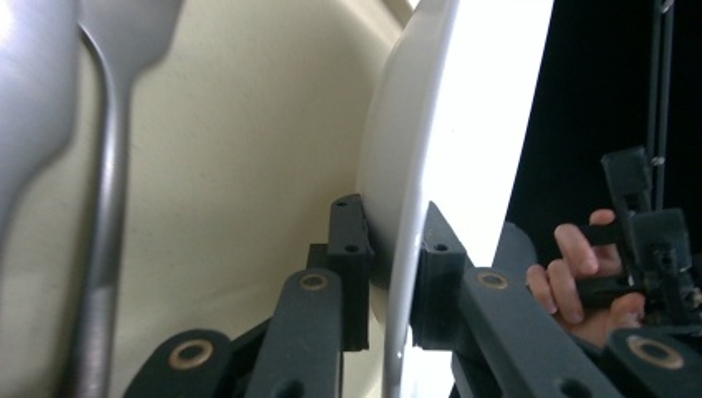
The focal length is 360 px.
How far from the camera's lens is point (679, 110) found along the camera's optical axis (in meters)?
0.89

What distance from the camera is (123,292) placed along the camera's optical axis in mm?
80

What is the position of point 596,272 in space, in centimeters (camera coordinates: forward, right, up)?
(28.9, 19.9, -5.9)

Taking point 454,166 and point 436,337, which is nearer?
point 436,337

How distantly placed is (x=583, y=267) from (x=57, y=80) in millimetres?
338

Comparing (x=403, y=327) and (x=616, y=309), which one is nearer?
(x=403, y=327)

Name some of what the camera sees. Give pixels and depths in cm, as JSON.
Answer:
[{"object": "beige tray", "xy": [247, 166], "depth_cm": 11.5}, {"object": "plate", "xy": [414, 166], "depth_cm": 6.5}, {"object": "metal utensil", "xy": [103, 206], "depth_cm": 7.5}]

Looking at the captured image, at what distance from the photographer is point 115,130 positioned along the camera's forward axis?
0.08 meters

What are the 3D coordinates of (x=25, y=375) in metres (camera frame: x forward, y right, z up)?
(0.065, -0.059, -0.032)

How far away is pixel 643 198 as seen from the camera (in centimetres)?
26.9

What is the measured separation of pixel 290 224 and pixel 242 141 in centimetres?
3.9

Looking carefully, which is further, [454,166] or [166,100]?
[454,166]

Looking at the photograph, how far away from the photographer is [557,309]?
11.66 inches

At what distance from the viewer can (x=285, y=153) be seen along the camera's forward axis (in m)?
0.13

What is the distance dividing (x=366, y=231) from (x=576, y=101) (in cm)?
108.9

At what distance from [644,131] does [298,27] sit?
1.12 metres

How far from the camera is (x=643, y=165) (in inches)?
10.28

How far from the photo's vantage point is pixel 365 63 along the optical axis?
19.1cm
